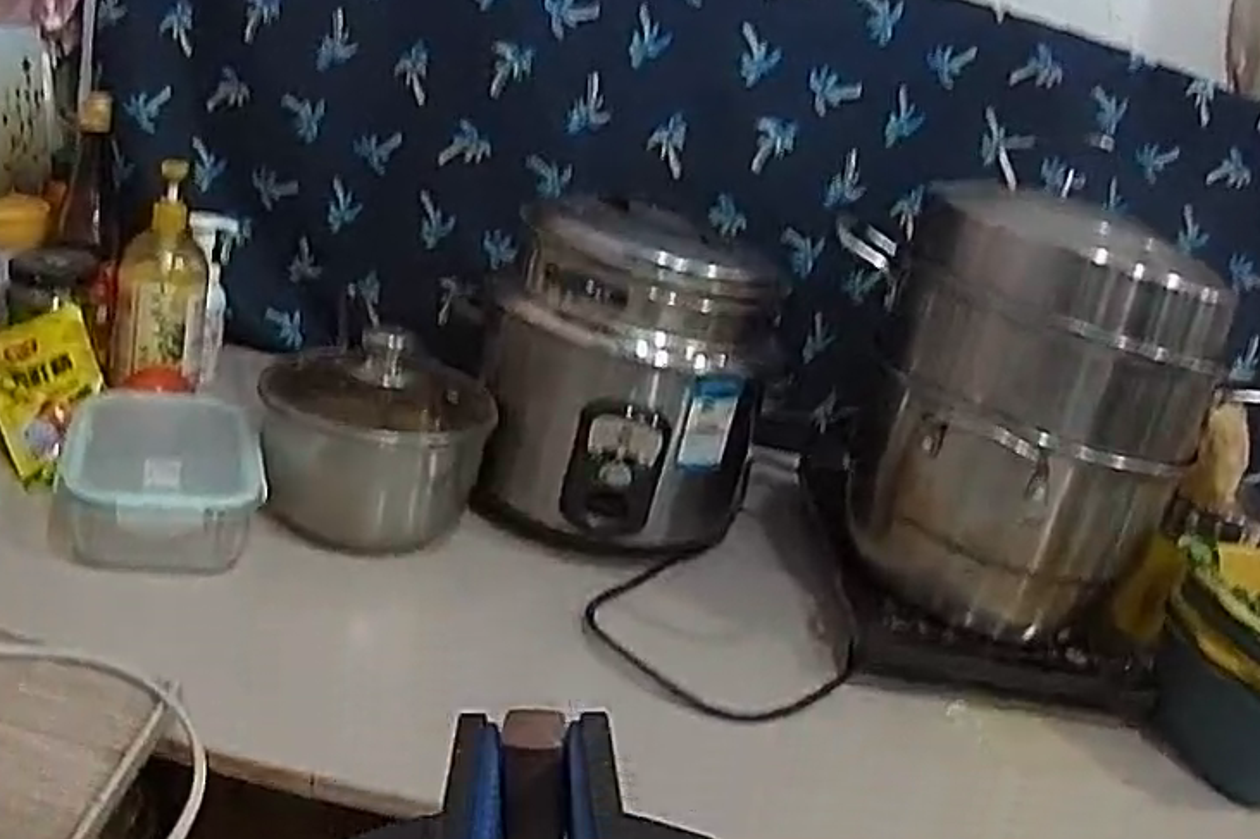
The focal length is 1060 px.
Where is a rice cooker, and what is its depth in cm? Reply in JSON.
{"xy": [630, 364], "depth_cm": 79.4}
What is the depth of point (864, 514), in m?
0.83
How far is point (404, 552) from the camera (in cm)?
82.0
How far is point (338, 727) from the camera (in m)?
0.61
